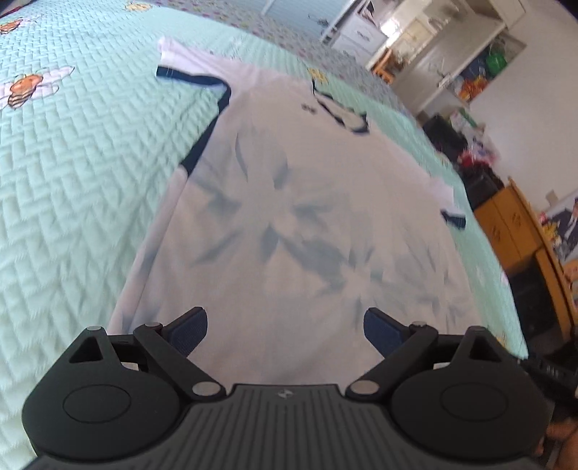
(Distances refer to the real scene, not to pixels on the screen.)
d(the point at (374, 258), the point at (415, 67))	3324 millimetres
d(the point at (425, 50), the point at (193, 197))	3514 millimetres
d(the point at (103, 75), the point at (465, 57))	2959 millimetres
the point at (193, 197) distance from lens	228 millimetres
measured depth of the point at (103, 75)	251 millimetres
